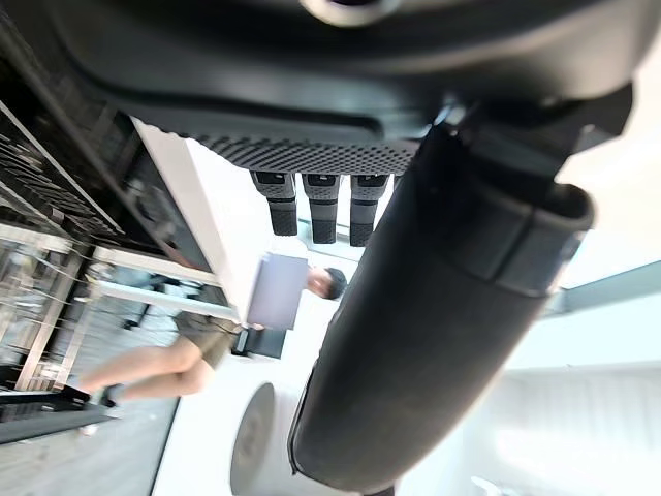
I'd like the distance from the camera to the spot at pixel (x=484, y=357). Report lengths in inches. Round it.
2 inches
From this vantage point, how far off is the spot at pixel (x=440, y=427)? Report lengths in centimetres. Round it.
7 centimetres
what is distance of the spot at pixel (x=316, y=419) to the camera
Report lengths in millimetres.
76 millimetres
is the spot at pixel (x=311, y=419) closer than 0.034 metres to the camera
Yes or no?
no
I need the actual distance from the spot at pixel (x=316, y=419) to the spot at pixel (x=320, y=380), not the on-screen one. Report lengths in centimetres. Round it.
1 centimetre
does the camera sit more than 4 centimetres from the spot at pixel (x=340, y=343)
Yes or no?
yes
